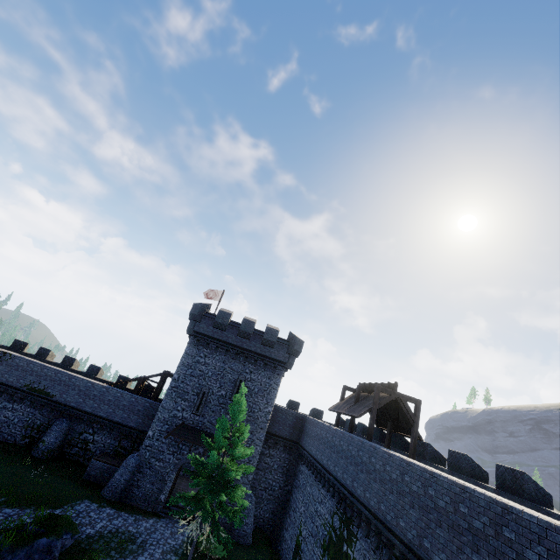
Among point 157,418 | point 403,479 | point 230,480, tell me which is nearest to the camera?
point 403,479

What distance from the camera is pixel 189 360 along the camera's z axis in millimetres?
26891

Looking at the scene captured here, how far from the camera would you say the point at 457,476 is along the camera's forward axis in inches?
541

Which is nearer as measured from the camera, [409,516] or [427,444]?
[409,516]

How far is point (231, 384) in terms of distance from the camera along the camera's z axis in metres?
26.7

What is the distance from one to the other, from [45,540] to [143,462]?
35.5 feet

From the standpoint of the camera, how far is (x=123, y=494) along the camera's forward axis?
22.3m

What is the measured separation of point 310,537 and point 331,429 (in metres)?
6.90

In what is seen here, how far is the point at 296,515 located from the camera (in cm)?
2291

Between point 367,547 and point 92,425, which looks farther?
point 92,425

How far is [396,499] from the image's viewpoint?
11391 mm

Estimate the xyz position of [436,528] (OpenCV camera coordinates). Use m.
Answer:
(5.09, 8.11, 9.12)

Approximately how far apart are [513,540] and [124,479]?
25.9 metres

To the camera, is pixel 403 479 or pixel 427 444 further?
pixel 427 444

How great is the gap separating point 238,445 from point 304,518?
902cm

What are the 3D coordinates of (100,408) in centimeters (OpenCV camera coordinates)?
(-1741, 1241, 2711)

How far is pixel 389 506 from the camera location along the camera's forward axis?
1165 centimetres

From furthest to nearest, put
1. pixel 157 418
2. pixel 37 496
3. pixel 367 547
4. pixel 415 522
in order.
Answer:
pixel 157 418, pixel 37 496, pixel 367 547, pixel 415 522

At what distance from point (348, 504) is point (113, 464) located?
20.7m

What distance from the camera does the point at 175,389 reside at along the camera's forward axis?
25828 millimetres

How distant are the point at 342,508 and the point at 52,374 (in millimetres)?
28608

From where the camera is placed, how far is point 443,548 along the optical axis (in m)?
8.64

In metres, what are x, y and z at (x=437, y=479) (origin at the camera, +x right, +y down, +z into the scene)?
(5.50, 6.93, 9.74)
